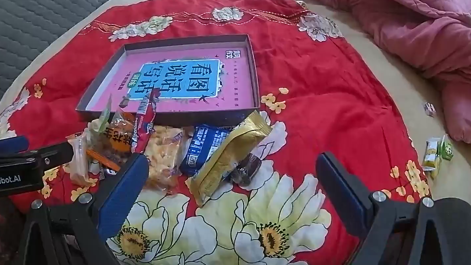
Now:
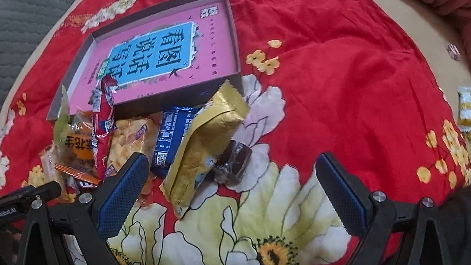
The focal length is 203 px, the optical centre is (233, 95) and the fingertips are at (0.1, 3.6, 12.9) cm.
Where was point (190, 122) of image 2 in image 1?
[219, 136]
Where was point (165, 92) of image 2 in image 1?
[195, 112]
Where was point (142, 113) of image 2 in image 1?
[175, 124]
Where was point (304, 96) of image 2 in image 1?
[302, 131]
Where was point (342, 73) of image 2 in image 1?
[331, 119]
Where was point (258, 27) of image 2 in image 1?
[272, 75]
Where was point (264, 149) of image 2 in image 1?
[269, 163]
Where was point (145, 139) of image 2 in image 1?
[180, 143]
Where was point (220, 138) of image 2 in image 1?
[246, 148]
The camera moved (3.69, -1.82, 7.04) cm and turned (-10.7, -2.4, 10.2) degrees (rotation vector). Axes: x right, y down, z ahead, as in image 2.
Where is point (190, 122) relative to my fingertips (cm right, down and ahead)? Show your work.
In image 1: (219, 136)
Lens distortion: small
With the camera's turn undone = (219, 136) rotated by (10.7, 2.4, -10.2) degrees = (232, 99)
Shift in x = 232 - 190 = 42 px
Pixels from centre = 232 - 233 = -1 px
Depth = (focal length * move right - pixels from centre * move ahead) / shift = (203 * 3.69 - (-1) * 7.04) / 42 = (749.07 - (-7.04)) / 42 = 756.11 / 42 = 18.0 cm
Right of the camera = (x - centre x) * depth / focal length = (190 - 233) * 18.0 / 203 = -3.8 cm
Down from the camera = (y - centre y) * depth / focal length = (122 - 95) * 18.0 / 203 = 2.4 cm
From the fingertips = (right, down, depth) - fingertips = (-3.8, 2.4, 18.0) - (0.1, 3.6, 12.9) = (-3.9, -1.2, 5.1) cm
Between the fingers? no
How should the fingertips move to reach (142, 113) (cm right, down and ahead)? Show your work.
In image 1: (175, 124)
Lens distortion: too large to triangulate
Depth: about 21.5 cm
Right of the camera: about -10.4 cm
Down from the camera: about 2.0 cm
From the fingertips = (right, down, depth) - fingertips = (-10.4, 2.0, 21.5) - (0.1, 3.6, 12.9) = (-10.5, -1.6, 8.6) cm
Between the fingers? no
